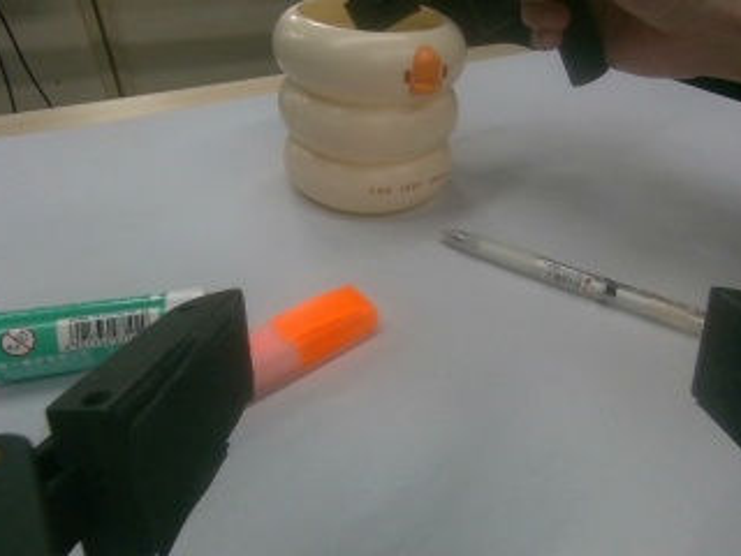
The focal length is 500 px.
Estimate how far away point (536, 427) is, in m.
0.191
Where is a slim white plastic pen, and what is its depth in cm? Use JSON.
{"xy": [568, 279], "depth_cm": 25.1}
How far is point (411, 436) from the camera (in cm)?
18.3
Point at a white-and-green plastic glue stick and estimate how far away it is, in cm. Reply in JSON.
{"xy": [49, 339], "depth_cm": 17.4}
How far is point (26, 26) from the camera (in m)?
1.075
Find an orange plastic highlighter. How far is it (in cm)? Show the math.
Pixel: (311, 337)
Endpoints: (290, 308), (321, 365)
Span in pixels = sqrt((321 - 290)^2 + (365 - 308)^2) = 65 px
Physical span ≈ 2.7 cm
Distance = focal length * physical span / span in pixels = 500 * 2.7 / 65 = 20.8 cm
